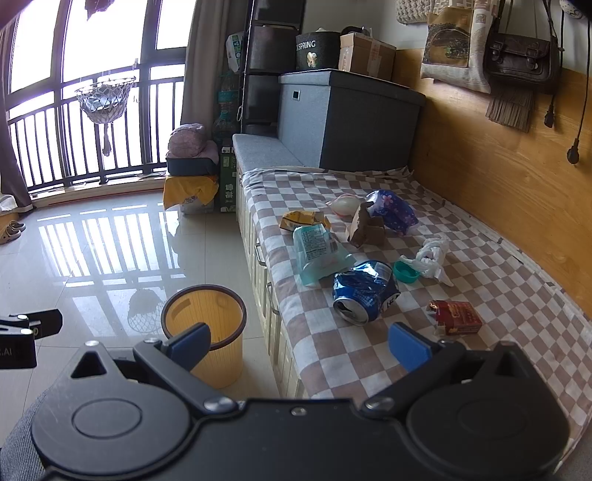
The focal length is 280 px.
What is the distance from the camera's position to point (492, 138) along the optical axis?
58.3 cm

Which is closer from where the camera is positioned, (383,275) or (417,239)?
(383,275)

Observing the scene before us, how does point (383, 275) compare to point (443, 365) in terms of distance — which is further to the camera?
point (383, 275)

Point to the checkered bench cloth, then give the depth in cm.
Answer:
(370, 355), 32.7 cm

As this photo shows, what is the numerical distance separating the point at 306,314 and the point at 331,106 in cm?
65.5

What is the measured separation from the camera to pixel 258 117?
1.38 m

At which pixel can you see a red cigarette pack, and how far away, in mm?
[457,317], 363 mm

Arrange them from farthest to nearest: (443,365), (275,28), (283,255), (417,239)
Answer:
(275,28) → (417,239) → (283,255) → (443,365)

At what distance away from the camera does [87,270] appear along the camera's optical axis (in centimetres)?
113.2

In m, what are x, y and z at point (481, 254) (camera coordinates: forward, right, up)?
(0.575, 0.437, 0.007)

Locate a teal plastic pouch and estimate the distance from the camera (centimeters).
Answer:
(319, 254), 44.0 centimeters

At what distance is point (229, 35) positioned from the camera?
4.568 ft

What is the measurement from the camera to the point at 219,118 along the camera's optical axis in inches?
65.93

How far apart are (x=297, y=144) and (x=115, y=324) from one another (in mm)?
1048

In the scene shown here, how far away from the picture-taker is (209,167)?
5.030 feet

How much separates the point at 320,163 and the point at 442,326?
2.134ft

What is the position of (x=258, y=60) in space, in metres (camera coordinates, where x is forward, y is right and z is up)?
(1.188, -0.237, 1.046)

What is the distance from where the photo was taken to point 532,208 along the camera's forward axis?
1.647 ft

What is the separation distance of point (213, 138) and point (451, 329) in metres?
1.91

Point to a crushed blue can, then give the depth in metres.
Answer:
[365, 291], 0.346 metres

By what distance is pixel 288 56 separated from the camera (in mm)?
1201
